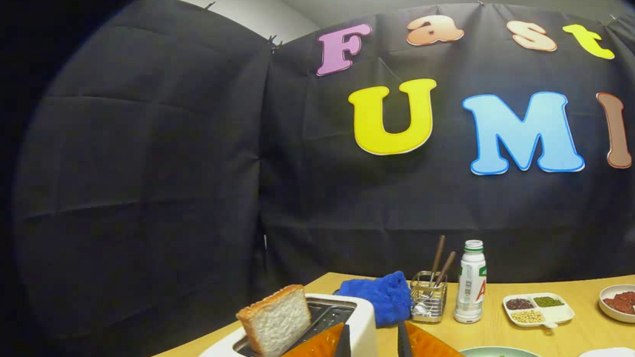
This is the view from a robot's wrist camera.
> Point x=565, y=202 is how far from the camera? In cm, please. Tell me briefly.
45.5 centimetres or so.
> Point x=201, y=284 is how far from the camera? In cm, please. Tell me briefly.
81.2 centimetres or so.
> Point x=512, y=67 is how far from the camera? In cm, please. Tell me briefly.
58.2 centimetres or so.
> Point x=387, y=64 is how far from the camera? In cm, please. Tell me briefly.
86.8 centimetres or so.
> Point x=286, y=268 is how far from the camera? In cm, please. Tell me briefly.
102.3 centimetres or so.
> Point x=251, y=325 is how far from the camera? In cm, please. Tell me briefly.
17.8 centimetres or so.
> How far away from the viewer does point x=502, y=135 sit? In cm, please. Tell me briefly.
Depth: 59.4 centimetres.
